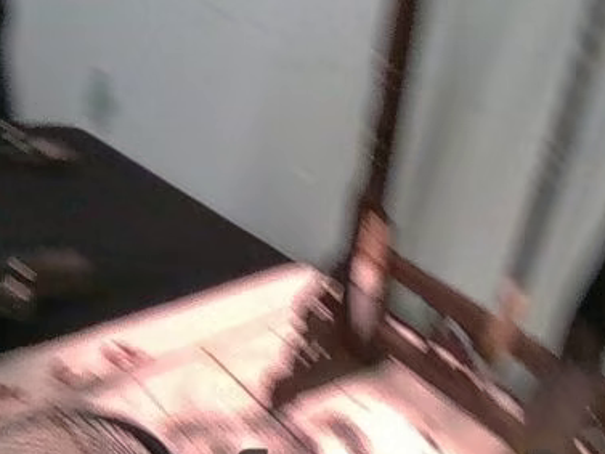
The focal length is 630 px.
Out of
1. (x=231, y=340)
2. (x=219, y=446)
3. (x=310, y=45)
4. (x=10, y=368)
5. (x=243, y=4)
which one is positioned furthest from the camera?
(x=243, y=4)

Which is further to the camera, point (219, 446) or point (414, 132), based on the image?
point (414, 132)

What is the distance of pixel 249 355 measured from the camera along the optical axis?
0.449 m

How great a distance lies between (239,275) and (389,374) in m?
0.163

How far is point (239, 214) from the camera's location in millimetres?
650

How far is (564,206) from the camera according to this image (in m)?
0.377

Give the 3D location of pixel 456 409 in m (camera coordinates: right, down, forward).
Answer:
(0.105, 0.125, 0.416)

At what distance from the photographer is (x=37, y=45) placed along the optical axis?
0.937m

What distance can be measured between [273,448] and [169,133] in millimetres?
440

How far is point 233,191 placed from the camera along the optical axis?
0.651 metres

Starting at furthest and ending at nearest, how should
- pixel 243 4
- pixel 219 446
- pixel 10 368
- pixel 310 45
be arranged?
pixel 243 4, pixel 310 45, pixel 10 368, pixel 219 446

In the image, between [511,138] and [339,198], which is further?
[339,198]

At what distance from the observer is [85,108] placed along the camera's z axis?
0.864 metres

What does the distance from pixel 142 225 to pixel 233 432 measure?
0.268m

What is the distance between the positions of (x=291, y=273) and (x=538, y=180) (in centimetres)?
23.5

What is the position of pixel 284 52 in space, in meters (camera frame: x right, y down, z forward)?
(-0.014, -0.149, 0.556)

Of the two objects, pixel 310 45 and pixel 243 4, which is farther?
pixel 243 4

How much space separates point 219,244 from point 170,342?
14.7 cm

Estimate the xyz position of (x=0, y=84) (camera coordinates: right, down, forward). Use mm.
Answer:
(-417, -197, 939)

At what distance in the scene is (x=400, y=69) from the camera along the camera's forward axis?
401mm

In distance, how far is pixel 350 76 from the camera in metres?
0.503

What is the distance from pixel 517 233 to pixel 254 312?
0.209 meters

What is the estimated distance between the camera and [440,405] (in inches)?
16.48
